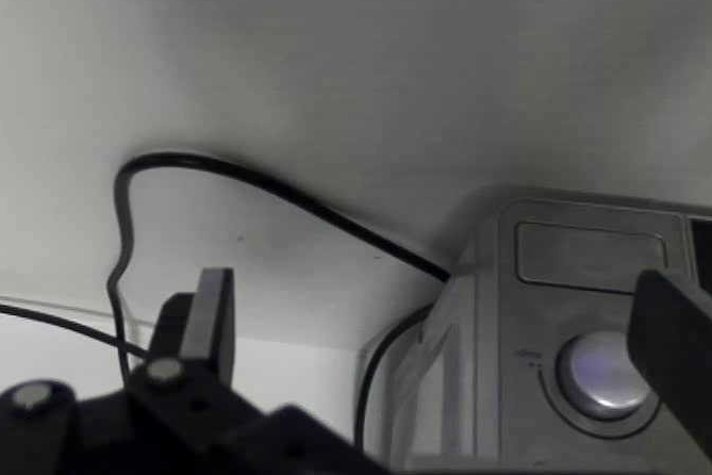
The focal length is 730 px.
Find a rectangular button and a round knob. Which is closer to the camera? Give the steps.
Rectangular button: at (578, 257), depth ~ 29.2 cm
Round knob: at (607, 390), depth ~ 25.8 cm
Depths: 25.8 < 29.2
Answer: round knob
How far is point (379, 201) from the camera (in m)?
0.353
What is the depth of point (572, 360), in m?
0.265
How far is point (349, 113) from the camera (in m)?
0.291
